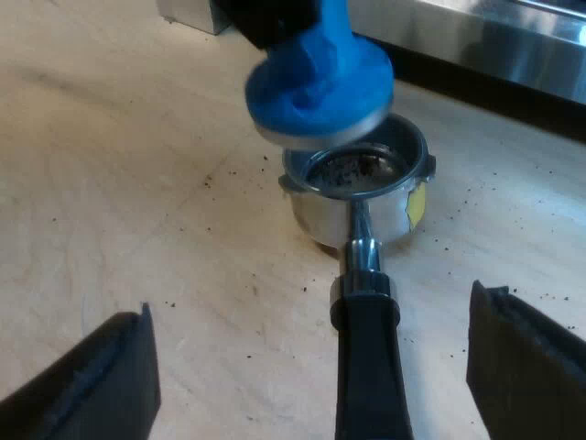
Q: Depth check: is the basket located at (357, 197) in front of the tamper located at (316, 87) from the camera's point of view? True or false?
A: False
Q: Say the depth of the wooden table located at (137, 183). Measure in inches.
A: About 11.1 inches
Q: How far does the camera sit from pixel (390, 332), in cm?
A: About 17.9 centimetres
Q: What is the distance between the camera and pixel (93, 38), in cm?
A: About 37.9 centimetres
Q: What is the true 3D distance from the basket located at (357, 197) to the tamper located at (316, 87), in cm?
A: About 5.1 centimetres
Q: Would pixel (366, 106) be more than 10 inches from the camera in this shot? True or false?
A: False
